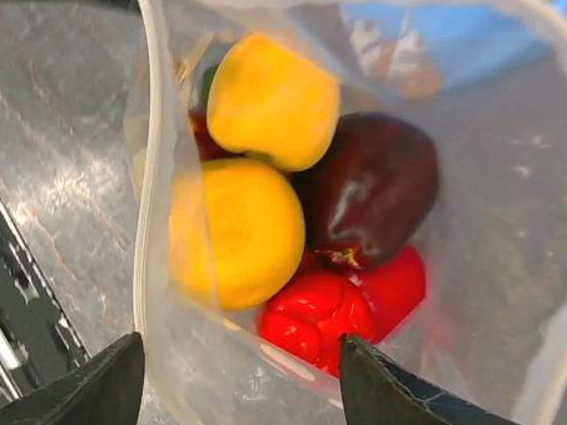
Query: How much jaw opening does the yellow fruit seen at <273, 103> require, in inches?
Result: 2.3
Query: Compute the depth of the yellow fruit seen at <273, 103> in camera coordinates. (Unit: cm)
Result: 21.5
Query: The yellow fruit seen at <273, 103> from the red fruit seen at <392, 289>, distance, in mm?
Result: 125
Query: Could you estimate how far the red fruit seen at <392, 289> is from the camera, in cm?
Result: 27.6
